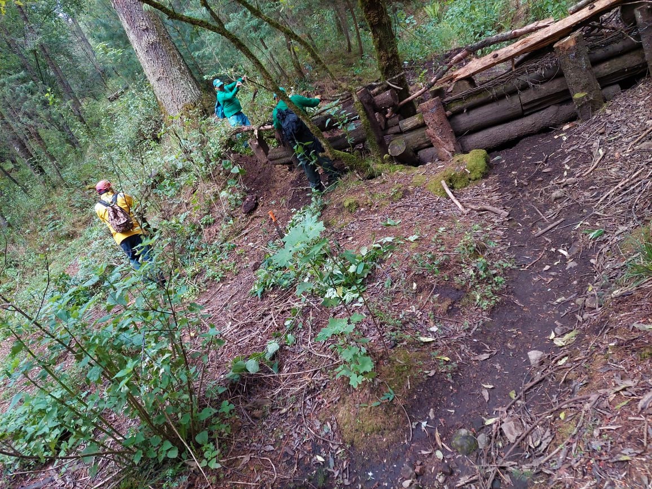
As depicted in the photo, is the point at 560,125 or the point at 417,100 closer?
the point at 560,125

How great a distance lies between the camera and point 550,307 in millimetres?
2949

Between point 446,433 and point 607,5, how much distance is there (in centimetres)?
528

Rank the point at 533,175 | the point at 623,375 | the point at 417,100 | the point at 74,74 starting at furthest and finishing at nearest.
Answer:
the point at 74,74 → the point at 417,100 → the point at 533,175 → the point at 623,375

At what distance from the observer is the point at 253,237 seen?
636 cm

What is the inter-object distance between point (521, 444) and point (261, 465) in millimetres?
1881

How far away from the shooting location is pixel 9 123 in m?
18.3

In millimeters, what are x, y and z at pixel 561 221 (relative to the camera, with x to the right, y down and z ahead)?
(2444, -240, 3680)

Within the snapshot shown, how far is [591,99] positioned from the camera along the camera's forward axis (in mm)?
4609

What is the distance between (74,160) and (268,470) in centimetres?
2211

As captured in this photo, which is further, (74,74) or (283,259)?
(74,74)

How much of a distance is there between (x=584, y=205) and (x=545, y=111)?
2055mm

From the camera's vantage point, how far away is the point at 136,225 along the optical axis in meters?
6.41

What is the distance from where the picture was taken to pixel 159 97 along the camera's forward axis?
10422 mm

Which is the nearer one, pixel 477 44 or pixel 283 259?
pixel 283 259

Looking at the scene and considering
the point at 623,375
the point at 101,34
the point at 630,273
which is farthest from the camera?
the point at 101,34

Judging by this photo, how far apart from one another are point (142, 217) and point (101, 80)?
980 inches

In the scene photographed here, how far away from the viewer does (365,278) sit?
3.92 m

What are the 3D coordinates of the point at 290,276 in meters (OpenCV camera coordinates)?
(-0.46, 0.40, 4.52)

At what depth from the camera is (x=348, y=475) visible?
8.38 ft

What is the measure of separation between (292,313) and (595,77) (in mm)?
4941

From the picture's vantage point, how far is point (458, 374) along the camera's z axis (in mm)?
2799

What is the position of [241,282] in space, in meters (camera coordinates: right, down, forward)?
(-1.26, 0.57, 5.31)
